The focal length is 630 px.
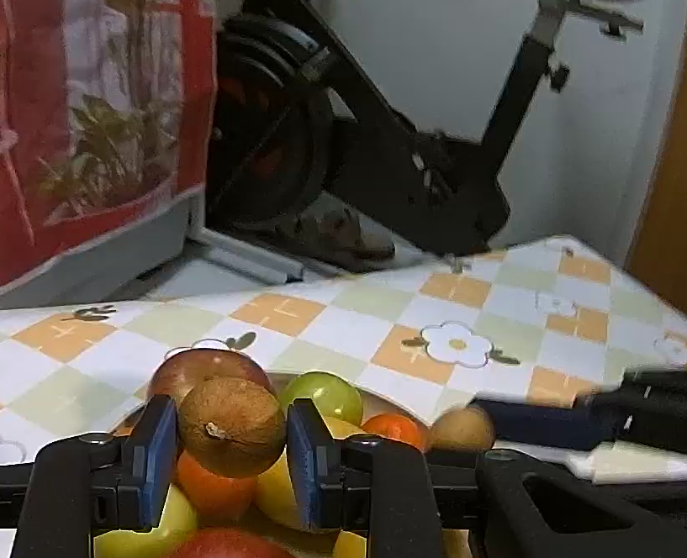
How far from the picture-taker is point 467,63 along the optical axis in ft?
4.561

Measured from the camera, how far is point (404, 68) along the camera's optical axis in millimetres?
1463

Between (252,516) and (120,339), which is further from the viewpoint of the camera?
(120,339)

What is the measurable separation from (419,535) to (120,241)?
3.908 feet

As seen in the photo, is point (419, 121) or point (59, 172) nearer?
point (59, 172)

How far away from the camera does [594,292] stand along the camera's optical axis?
559 millimetres

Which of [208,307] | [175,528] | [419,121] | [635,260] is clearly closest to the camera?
[175,528]

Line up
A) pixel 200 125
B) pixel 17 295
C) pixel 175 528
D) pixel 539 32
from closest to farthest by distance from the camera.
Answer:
pixel 175 528, pixel 17 295, pixel 539 32, pixel 200 125

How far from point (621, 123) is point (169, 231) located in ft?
3.468

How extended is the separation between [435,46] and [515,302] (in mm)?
1046

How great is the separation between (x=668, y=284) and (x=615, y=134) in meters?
0.615

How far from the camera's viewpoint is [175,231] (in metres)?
1.349

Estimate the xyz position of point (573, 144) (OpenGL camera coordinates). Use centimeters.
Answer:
(55.0, 30.6, -139.5)

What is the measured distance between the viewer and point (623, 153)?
4.411ft

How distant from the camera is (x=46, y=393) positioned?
0.356m

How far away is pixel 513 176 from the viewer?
1488 mm

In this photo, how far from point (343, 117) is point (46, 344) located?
3.392 feet

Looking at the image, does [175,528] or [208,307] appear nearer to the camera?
[175,528]

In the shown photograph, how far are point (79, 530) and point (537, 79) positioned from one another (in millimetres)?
1164

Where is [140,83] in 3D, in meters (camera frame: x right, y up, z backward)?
(-0.363, 0.359, -1.068)

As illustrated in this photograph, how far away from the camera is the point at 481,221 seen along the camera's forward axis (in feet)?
4.194

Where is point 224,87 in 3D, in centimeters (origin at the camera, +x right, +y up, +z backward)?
(-25.8, 42.8, -134.5)

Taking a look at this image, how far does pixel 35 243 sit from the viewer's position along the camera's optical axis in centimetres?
96.2
